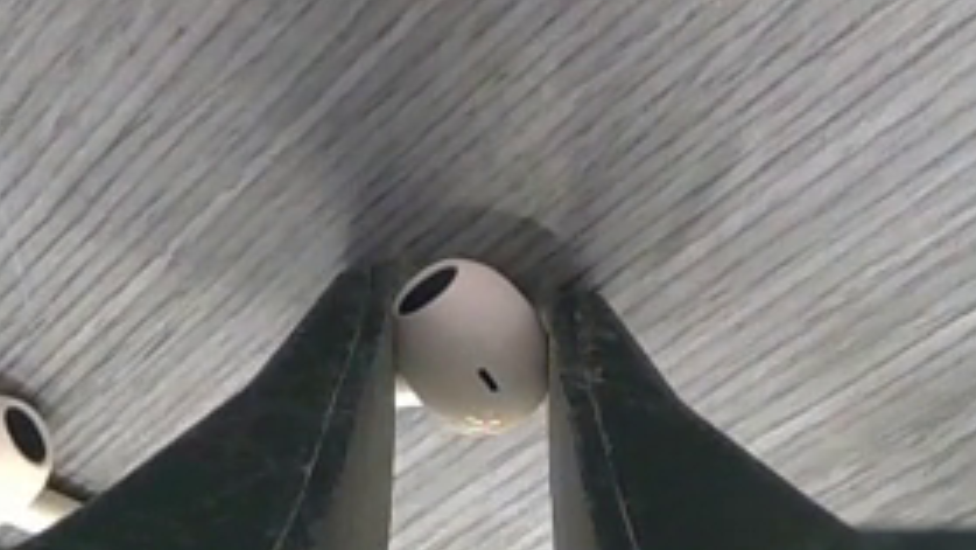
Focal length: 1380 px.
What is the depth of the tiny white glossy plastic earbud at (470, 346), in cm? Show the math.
Physical size ≈ 1.8 cm
Opposite edges: (470, 260), (470, 432)
Size in the image = 432 - 260 = 172 px
Depth = focal length × physical size / size in the image = 1380 × 1.8 / 172 = 14.4 cm
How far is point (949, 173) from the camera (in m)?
0.136
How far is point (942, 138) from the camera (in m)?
0.133
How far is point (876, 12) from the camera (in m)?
0.125
